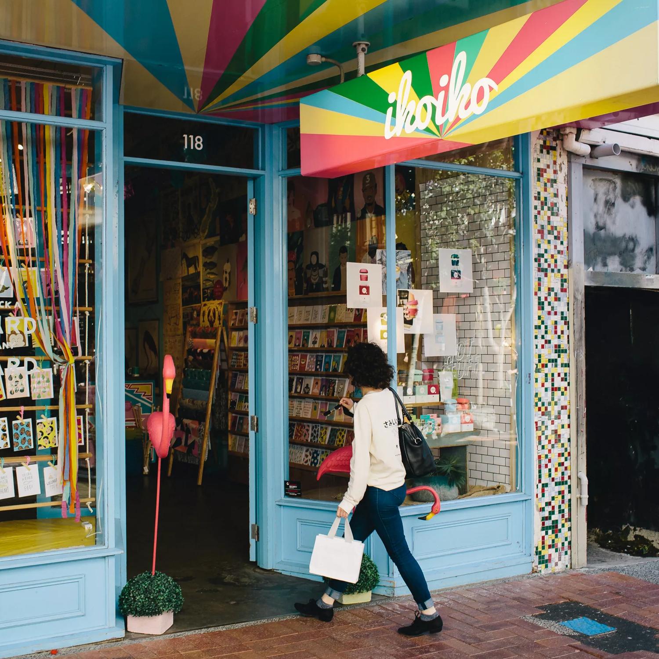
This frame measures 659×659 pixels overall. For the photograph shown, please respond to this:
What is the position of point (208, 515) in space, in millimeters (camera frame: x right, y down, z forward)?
(-1218, 1865, 7961)

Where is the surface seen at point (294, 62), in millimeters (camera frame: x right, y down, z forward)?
(-214, -1637, 4871)

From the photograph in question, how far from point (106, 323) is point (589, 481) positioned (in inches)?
196

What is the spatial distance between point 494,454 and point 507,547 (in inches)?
28.2

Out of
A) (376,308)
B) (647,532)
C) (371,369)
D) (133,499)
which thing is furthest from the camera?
(133,499)

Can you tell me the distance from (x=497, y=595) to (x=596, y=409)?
2.53 metres

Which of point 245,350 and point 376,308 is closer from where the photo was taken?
point 376,308

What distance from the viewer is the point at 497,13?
448cm

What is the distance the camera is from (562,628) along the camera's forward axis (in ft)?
16.4

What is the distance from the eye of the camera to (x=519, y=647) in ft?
15.3

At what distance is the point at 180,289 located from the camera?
11.2 m

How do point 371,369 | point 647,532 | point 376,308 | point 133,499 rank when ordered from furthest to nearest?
point 133,499
point 647,532
point 376,308
point 371,369

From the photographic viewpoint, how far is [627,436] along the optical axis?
7363 mm

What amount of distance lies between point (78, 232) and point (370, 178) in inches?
83.7

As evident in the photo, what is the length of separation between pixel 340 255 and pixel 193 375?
5059mm

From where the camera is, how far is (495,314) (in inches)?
251

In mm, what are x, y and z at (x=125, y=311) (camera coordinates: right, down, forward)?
(-3206, -287, 12500)

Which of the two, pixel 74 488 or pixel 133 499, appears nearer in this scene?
pixel 74 488

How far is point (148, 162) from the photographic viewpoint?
17.8 ft

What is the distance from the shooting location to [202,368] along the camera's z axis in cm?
1038

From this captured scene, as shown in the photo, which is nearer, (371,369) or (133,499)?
(371,369)

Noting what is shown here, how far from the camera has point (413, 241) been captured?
5.96 metres

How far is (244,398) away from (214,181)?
2.62 metres
